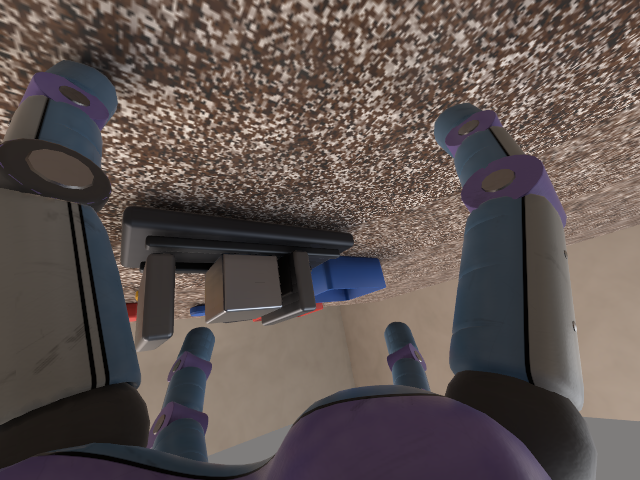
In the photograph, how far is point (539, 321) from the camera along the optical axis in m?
0.050

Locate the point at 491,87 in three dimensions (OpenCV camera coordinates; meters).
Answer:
(0.103, -0.091, 0.158)

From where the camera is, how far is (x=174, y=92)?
127 mm

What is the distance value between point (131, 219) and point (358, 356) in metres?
3.855

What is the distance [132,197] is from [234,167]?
83 mm

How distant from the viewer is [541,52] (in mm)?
141

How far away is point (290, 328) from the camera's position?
3412mm

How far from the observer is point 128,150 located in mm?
155

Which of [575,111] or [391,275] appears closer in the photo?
[575,111]

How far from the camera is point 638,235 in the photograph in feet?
5.631

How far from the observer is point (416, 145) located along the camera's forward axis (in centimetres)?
19.7

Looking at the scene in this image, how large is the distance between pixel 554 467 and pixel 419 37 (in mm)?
154

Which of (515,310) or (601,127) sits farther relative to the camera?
(601,127)

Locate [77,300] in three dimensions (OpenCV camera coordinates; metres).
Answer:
(-0.046, 0.012, 0.050)

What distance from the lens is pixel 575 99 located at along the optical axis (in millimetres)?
180

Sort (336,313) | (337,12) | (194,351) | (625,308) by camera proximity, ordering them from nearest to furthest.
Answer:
(337,12)
(194,351)
(625,308)
(336,313)

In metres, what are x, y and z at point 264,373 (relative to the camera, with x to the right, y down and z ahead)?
(-0.634, 1.526, 3.014)

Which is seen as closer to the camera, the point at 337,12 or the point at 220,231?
the point at 337,12

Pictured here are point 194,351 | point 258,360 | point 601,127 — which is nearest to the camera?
point 194,351

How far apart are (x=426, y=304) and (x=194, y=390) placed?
3047 mm

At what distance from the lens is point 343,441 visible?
1.06 inches

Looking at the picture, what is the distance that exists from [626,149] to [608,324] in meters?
2.354

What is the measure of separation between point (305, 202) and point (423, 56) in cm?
14.4
